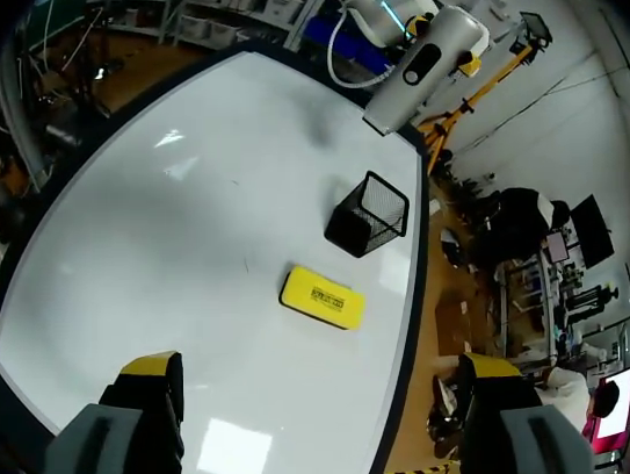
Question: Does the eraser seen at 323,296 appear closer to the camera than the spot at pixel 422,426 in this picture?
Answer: yep

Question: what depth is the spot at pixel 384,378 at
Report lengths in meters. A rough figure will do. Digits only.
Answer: 0.31

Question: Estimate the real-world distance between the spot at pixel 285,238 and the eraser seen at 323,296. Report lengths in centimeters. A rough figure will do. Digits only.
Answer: 10

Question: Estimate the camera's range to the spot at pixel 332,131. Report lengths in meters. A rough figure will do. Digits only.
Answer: 0.49

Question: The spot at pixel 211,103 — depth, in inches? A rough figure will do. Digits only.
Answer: 15

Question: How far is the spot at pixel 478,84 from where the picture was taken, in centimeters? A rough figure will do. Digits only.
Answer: 152

